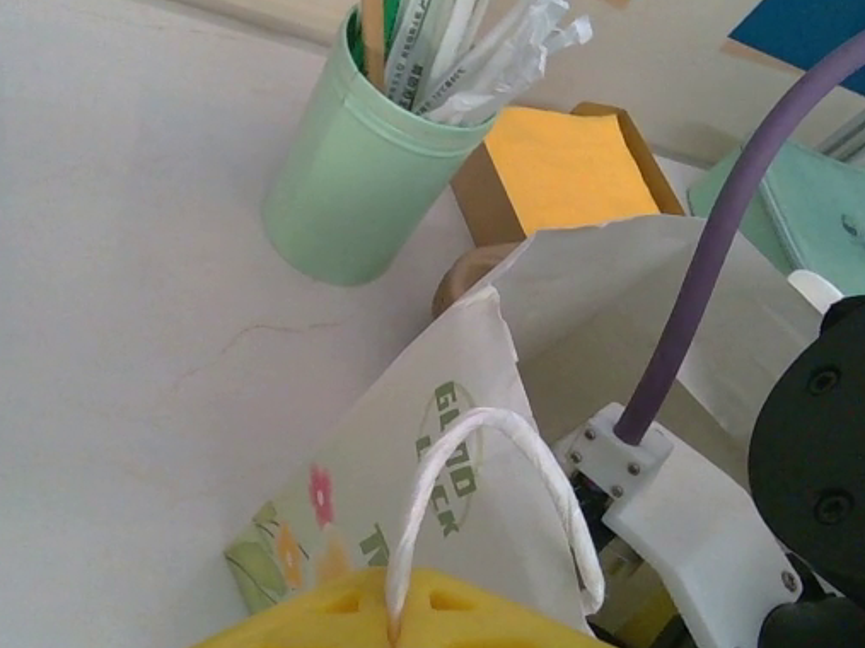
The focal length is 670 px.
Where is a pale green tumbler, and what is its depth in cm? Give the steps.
Location: (371, 164)
Edge pixels: (301, 124), (424, 215)
Size in pixels = √((424 - 301)² + (215 - 124)²) = 153 px
Real size ≈ 9.5 cm
Depth = focal length · real size / size in pixels = 670 · 9.5 / 153 = 41.6 cm
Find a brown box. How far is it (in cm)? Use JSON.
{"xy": [483, 202], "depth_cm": 54.6}
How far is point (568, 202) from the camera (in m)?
0.581
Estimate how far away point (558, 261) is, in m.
0.195
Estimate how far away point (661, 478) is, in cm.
18.1
